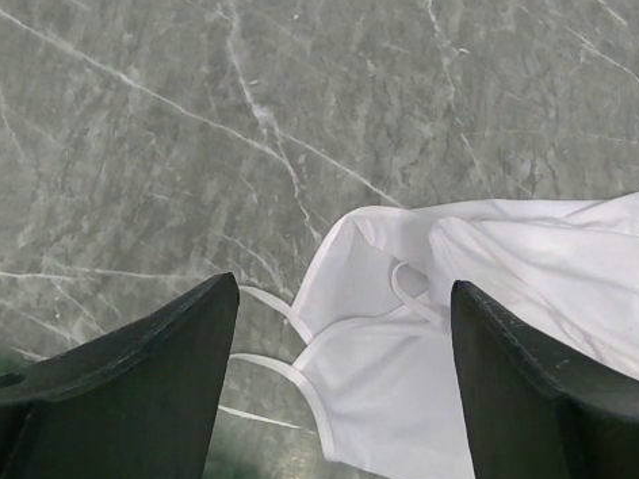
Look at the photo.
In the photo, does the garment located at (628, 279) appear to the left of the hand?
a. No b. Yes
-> a
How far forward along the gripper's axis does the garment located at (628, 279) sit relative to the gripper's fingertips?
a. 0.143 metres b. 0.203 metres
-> a
